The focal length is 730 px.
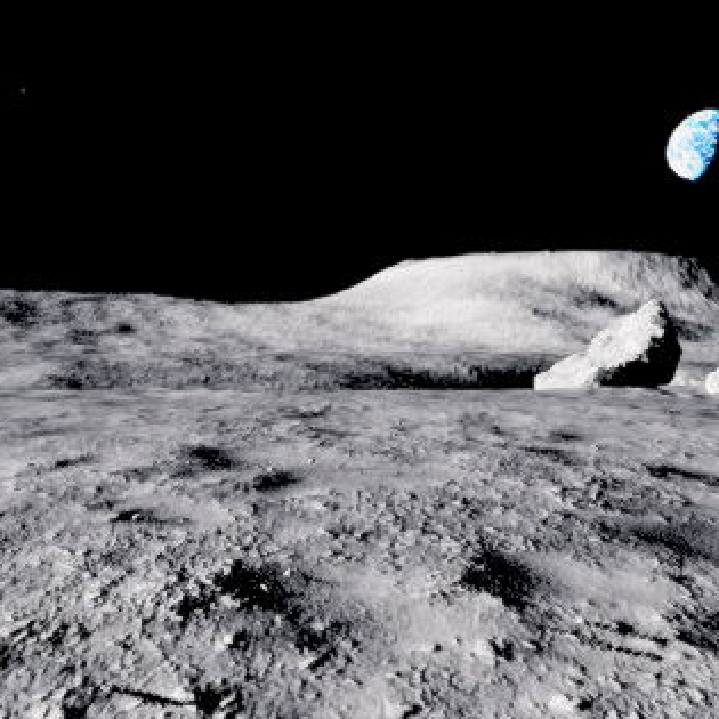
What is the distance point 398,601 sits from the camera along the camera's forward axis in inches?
110

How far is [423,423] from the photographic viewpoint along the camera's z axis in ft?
31.5

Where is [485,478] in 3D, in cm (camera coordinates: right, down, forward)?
(90, 88, 539)

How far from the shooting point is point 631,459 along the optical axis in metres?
6.43

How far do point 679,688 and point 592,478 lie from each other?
343 cm

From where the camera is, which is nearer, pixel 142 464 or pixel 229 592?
pixel 229 592

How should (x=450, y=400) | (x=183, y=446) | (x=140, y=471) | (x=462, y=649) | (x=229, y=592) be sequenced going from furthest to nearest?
(x=450, y=400)
(x=183, y=446)
(x=140, y=471)
(x=229, y=592)
(x=462, y=649)

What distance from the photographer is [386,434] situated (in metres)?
8.22

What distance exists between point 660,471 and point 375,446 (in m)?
2.55

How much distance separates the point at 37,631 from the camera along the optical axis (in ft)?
8.11

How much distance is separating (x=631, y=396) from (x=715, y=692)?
16.5m

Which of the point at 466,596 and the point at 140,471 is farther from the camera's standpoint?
the point at 140,471

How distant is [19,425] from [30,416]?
1.44m

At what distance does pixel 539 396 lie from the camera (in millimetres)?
16311

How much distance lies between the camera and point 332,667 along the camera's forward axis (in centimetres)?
224

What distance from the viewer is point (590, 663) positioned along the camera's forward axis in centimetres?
232

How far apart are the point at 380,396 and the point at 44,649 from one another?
42.2 feet

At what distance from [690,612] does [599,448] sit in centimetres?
422

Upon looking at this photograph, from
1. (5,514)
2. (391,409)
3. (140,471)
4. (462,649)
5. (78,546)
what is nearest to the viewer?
(462,649)

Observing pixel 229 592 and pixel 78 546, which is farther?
pixel 78 546

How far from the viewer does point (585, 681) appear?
219 cm

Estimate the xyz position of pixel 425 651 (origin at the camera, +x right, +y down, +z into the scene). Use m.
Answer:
(0.20, 0.93, 2.35)

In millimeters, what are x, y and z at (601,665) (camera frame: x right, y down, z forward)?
(735, 944, 2305)
